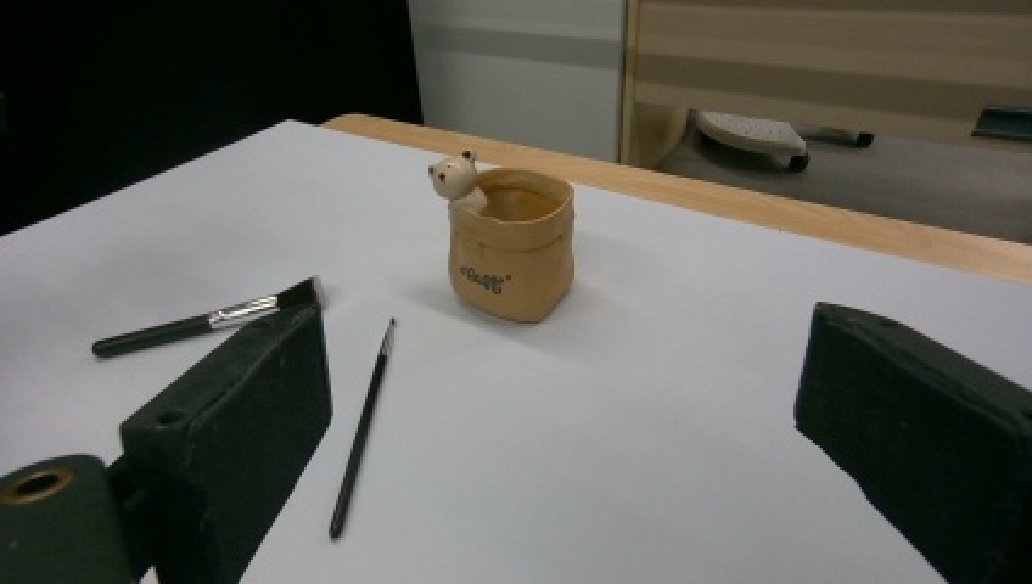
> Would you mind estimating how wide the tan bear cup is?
around 0.074 meters
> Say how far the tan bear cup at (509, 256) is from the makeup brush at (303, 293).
around 0.156 meters
